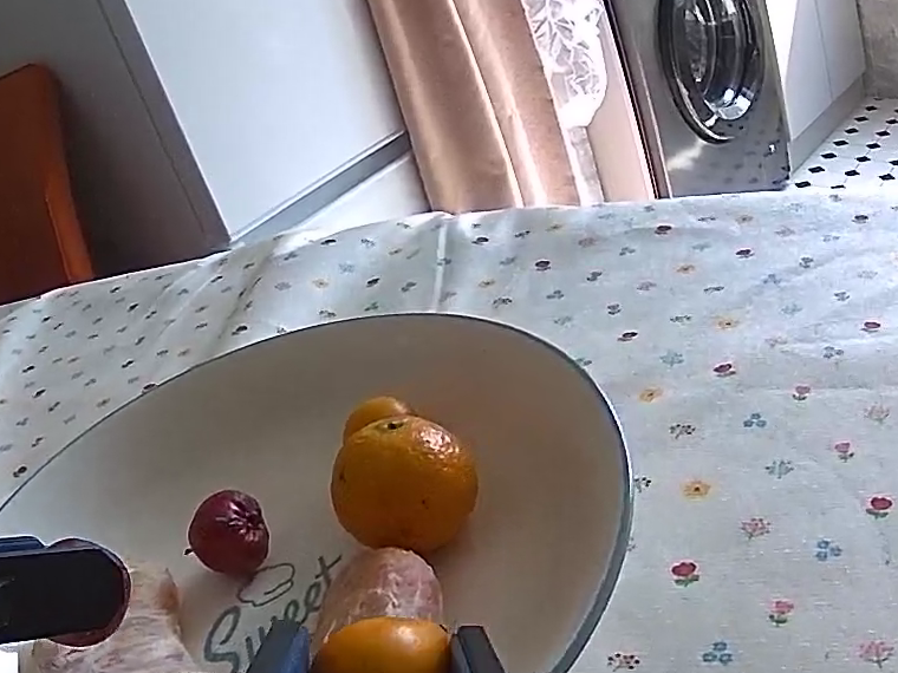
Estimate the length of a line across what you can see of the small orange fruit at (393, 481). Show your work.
Physical size ≈ 3.9 cm
Edge pixels: (333, 473), (476, 494)
Size in the image = sqrt((476 - 333)^2 + (494 - 473)^2) = 145 px
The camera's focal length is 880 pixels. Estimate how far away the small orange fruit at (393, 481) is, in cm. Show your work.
Depth = focal length * physical size / size in the image = 880 * 3.9 / 145 = 23.7 cm
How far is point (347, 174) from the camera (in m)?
1.14
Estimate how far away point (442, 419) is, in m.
0.27
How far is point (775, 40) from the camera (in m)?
1.77
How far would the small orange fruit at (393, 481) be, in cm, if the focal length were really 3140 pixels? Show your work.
Depth = focal length * physical size / size in the image = 3140 * 3.9 / 145 = 84.5 cm
